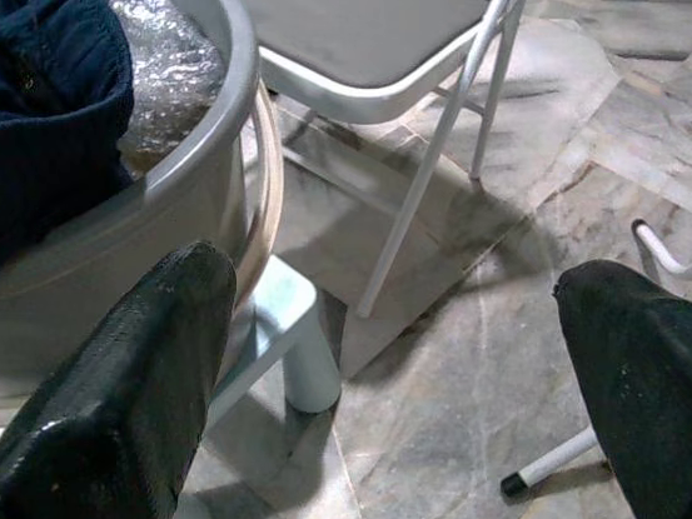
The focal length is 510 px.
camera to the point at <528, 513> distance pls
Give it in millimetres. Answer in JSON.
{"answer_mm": 650}
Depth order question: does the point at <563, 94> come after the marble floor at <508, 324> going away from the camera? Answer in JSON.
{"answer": true}
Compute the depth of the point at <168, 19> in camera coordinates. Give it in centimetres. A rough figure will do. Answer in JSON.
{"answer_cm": 31}
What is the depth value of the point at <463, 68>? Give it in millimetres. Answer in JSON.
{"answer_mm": 599}
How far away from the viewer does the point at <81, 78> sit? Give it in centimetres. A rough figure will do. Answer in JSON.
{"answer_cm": 20}
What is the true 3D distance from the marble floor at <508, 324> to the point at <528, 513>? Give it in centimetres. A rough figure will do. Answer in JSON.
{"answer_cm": 28}
